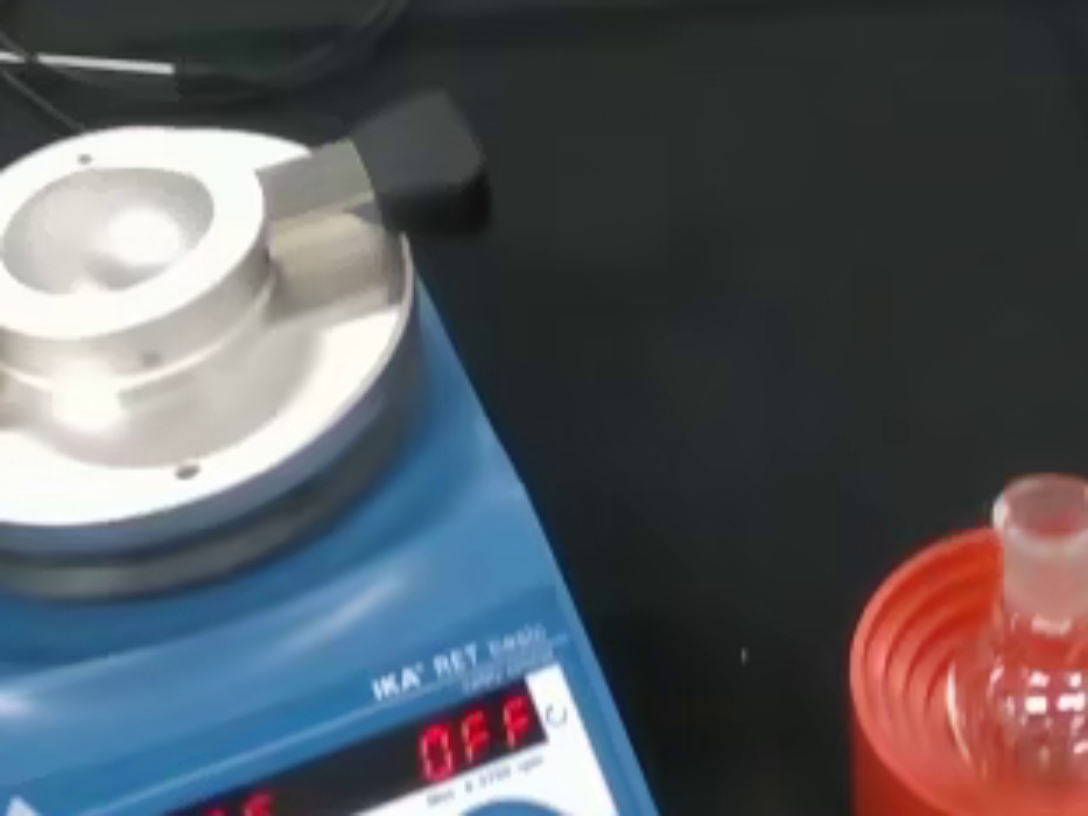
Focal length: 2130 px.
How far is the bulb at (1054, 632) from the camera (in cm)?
50.7
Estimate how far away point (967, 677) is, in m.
0.500
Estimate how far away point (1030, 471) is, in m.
0.609
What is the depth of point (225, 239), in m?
0.527
